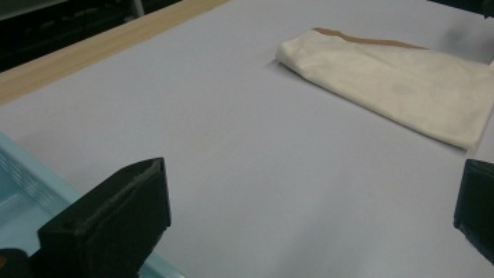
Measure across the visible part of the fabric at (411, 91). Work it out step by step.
Actual size ≈ 21.8 cm
Opposite edges: (291, 68), (492, 107)
Apparent size = √((492 - 291)² + (107 - 68)²) = 205 px
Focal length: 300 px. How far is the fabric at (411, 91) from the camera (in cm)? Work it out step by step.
Distance = focal length × actual size / apparent size = 300 × 21.8 / 205 = 31.9 cm
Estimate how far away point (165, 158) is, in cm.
25.8
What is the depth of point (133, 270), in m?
0.069
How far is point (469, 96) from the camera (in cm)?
32.7
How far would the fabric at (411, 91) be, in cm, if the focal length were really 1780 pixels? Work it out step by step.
Distance = focal length × actual size / apparent size = 1780 × 21.8 / 205 = 189.3 cm
